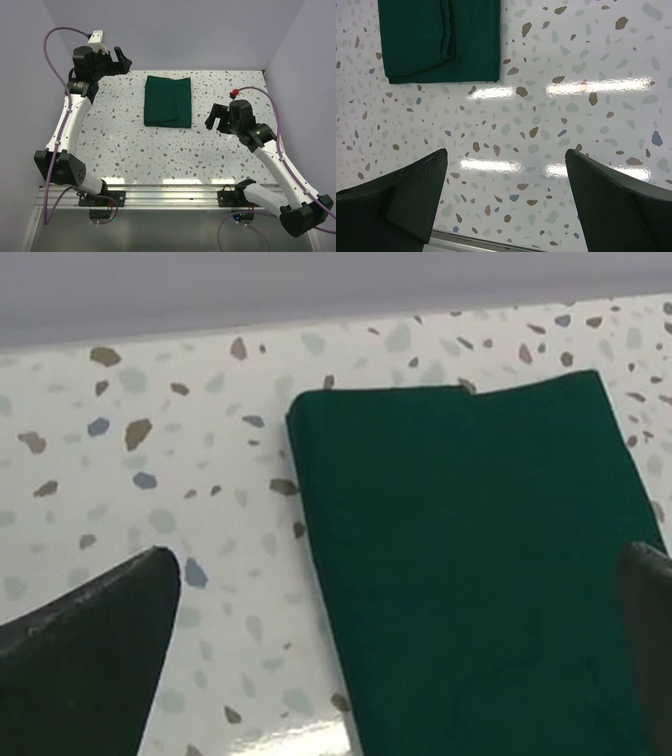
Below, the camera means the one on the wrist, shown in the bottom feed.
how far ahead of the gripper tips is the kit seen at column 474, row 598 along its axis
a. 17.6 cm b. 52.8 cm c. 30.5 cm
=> a
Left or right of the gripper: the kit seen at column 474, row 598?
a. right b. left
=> a
